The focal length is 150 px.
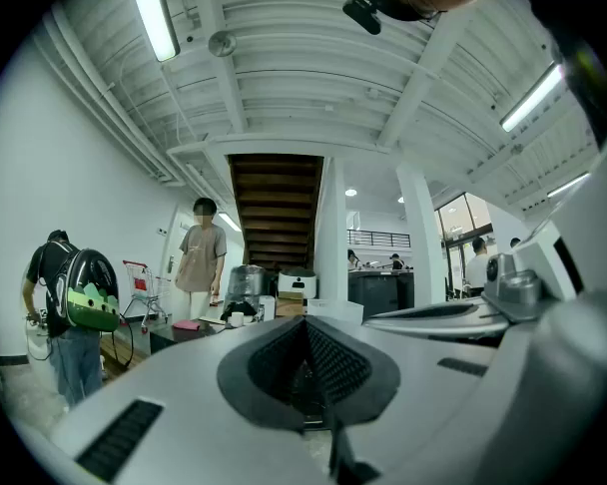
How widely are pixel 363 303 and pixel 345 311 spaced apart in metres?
0.894

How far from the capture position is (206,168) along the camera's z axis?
2.086 metres

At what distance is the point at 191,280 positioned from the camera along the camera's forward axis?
1215mm

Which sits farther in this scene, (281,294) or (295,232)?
(295,232)

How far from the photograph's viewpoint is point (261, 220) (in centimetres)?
261.0

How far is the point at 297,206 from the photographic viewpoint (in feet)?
8.039

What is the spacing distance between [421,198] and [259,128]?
6.620 ft

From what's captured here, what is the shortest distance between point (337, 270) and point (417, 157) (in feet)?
5.959

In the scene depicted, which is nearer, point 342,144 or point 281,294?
point 342,144

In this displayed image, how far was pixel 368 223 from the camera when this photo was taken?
6.307 meters

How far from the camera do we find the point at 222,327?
0.851 metres

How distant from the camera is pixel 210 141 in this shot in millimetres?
1360

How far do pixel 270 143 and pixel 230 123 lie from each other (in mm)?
593

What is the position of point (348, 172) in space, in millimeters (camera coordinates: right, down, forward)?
(1305, -2031, 4004)

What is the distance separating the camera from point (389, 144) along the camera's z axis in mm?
1436

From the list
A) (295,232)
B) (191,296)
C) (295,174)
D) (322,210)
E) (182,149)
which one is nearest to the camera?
(191,296)

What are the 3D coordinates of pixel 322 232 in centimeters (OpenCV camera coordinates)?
(29.8, -16.1, 228.6)

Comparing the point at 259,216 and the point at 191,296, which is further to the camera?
the point at 259,216

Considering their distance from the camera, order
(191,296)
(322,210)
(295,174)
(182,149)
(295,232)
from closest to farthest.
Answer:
(191,296)
(182,149)
(295,174)
(322,210)
(295,232)

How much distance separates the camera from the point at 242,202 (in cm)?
229.9

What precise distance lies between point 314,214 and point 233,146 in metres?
1.524

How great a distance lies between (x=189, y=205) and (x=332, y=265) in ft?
10.337

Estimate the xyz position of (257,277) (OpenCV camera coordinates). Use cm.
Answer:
(-66.4, 50.8, 207.6)
